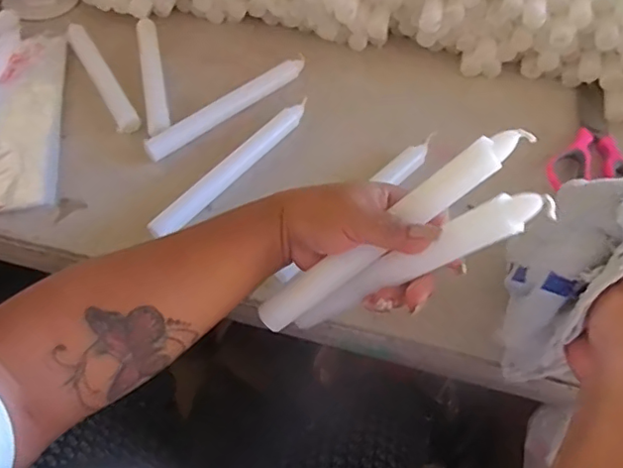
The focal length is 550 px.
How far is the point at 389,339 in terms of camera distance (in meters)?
0.463

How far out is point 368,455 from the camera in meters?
0.546

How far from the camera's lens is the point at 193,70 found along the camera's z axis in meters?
0.654

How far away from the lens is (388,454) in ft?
1.827

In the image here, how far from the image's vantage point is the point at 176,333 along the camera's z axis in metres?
0.357

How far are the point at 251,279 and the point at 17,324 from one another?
14.4 centimetres

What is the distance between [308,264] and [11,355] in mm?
191

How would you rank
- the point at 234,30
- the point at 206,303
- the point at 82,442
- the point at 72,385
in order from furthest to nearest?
1. the point at 234,30
2. the point at 82,442
3. the point at 206,303
4. the point at 72,385

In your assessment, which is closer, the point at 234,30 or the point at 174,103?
the point at 174,103

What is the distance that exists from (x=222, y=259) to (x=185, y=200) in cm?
16.1

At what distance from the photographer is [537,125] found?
23.33 inches

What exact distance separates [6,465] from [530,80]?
24.03 inches

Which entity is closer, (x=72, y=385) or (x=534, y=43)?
(x=72, y=385)

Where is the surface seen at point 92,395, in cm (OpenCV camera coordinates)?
(-13.5, 9.9, 34.2)

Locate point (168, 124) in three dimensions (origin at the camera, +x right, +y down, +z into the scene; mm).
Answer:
(-144, -111, 561)

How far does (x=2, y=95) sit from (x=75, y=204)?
18.5 centimetres

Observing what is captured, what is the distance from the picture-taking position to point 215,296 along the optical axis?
36.8cm

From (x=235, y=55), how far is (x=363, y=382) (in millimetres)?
511

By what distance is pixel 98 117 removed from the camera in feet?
1.912

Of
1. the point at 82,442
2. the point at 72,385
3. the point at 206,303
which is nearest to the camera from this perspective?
the point at 72,385

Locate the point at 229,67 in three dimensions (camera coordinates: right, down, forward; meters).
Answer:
(-0.098, -0.198, 0.661)

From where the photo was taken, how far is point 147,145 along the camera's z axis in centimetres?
54.8

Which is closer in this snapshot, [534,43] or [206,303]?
[206,303]
